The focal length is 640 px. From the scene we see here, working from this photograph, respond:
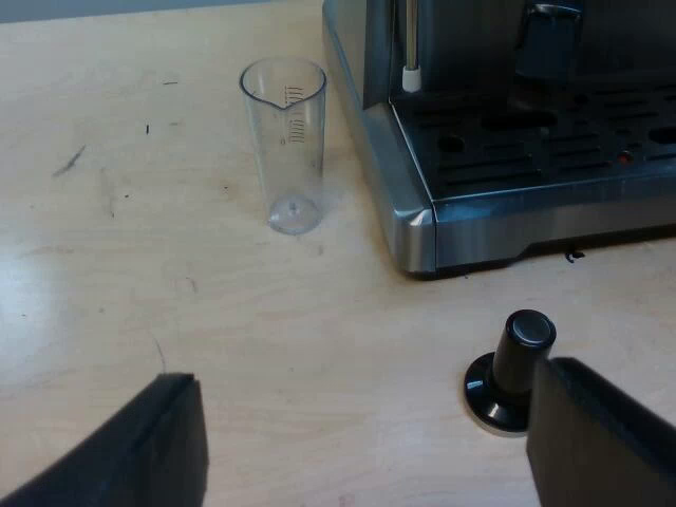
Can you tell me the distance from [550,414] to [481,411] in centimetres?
25.6

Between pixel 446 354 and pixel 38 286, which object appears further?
pixel 38 286

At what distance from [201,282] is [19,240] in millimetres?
134

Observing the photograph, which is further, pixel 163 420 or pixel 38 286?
pixel 38 286

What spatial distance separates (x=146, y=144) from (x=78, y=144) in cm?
5.3

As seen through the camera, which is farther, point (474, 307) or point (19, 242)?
point (19, 242)

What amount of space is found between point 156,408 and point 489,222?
0.325 meters

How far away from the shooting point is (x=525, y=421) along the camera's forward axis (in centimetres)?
35.0

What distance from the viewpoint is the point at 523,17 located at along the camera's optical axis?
0.274 meters

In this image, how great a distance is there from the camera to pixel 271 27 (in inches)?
25.46

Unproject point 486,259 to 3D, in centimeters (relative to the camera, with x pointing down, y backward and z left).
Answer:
(-0.7, -41.8, -9.1)

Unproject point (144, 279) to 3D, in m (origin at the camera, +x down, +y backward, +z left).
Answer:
(0.006, -0.425, 0.134)

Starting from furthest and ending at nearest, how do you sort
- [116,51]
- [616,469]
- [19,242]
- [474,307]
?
[116,51] → [19,242] → [474,307] → [616,469]

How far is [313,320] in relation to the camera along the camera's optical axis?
40.5 cm

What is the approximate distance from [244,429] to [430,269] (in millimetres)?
152

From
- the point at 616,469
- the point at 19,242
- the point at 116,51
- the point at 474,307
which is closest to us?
the point at 616,469

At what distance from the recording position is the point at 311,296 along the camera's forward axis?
418 mm

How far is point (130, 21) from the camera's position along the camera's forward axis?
2.126 feet

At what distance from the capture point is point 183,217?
46.4 centimetres

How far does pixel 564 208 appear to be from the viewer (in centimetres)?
40.5

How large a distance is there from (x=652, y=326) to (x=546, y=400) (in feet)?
1.103

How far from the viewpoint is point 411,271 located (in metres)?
0.414

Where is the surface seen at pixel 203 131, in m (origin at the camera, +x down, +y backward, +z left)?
(-0.114, -0.532, 0.119)
